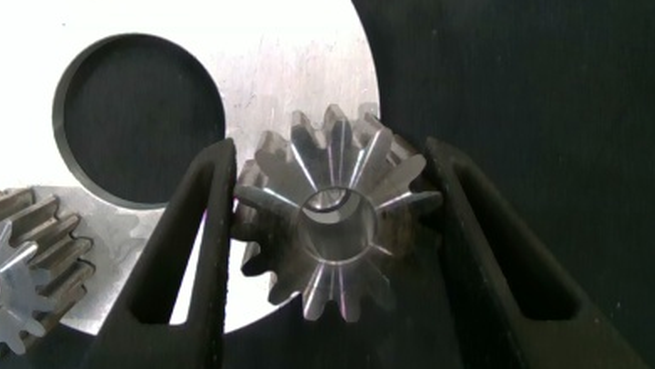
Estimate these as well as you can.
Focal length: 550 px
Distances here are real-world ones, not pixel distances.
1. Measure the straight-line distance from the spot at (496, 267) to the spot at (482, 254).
around 0.3 centimetres
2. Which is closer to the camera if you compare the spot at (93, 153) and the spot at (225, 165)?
the spot at (225, 165)
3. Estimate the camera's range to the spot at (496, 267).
around 8.7 centimetres
